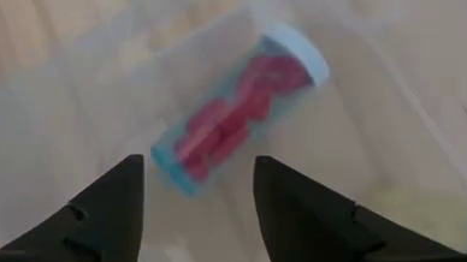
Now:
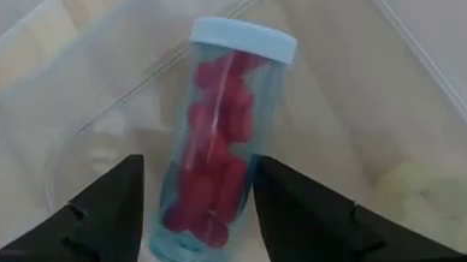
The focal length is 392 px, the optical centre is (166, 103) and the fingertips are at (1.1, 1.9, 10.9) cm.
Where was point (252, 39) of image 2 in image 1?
[302, 50]
